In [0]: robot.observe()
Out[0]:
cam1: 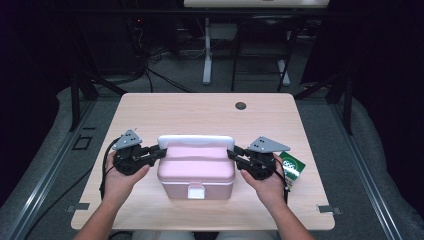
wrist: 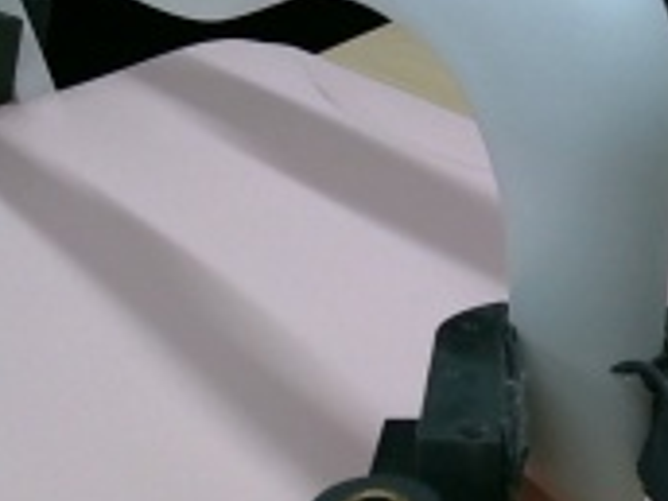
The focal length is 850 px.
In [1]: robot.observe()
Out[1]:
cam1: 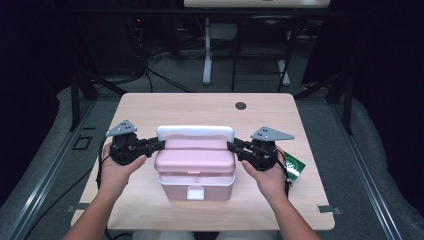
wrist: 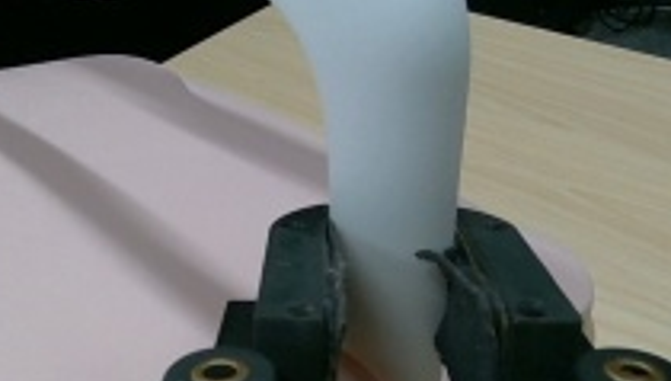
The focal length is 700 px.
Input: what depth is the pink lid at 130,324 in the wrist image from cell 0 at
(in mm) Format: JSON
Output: {"value_mm": 155}
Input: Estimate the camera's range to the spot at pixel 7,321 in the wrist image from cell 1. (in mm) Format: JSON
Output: {"value_mm": 107}
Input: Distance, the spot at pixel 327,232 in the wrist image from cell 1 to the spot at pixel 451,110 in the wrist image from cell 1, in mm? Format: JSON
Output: {"value_mm": 22}
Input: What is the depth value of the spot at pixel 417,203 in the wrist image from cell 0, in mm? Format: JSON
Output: {"value_mm": 174}
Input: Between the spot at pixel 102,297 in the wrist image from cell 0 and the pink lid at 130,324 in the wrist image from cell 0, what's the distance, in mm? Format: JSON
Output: {"value_mm": 16}
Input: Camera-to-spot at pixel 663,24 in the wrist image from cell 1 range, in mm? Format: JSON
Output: {"value_mm": 1845}
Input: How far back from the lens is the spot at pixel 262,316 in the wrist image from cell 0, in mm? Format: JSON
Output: {"value_mm": 150}
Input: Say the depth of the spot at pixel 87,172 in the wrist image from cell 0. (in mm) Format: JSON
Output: {"value_mm": 209}
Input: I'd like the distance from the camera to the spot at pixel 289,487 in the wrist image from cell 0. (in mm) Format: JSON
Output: {"value_mm": 104}
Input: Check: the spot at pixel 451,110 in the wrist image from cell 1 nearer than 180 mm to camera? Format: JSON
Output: {"value": true}
